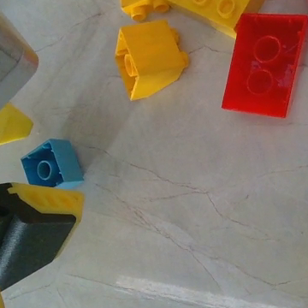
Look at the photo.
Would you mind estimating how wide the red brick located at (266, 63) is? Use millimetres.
32 millimetres.
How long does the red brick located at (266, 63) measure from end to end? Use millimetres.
48 millimetres.
